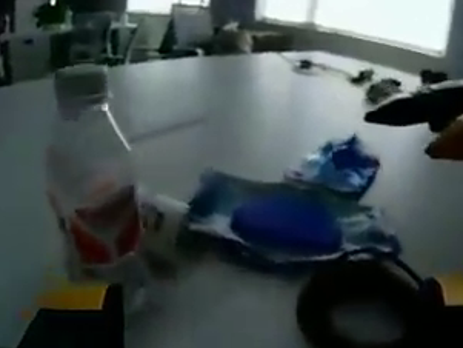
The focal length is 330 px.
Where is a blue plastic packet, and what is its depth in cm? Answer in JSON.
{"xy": [334, 174], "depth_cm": 40.6}
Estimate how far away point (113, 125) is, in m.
0.172
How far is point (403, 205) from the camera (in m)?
0.402
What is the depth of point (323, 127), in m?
0.662
